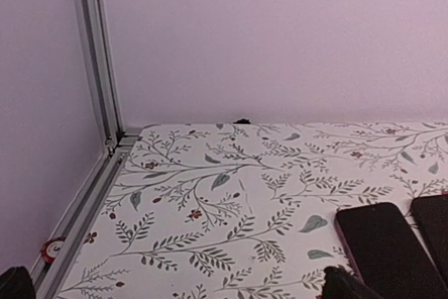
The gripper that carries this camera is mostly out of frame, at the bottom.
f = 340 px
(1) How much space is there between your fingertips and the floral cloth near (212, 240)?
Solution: around 0.217 meters
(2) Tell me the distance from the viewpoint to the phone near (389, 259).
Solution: around 0.234 meters
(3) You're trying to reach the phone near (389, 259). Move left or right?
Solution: right
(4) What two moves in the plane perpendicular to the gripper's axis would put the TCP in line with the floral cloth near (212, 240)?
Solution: 0.034 meters to the right / 0.143 meters down
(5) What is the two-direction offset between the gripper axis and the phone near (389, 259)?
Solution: 0.181 meters to the right / 0.121 meters down
